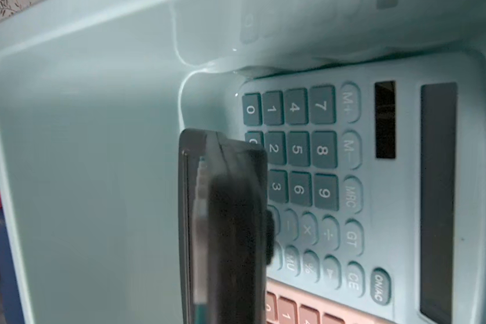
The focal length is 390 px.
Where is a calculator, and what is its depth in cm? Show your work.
Position in the image: (369, 135)
Edge pixels: (355, 64), (370, 313)
Apparent span = √((370 - 355)² + (313 - 64)²) = 249 px
Physical span ≈ 11.9 cm
Depth = focal length × physical span / apparent span = 390 × 11.9 / 249 = 18.6 cm
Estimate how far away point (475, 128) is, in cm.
15.3
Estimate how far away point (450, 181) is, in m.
0.165
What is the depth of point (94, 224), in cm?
20.6
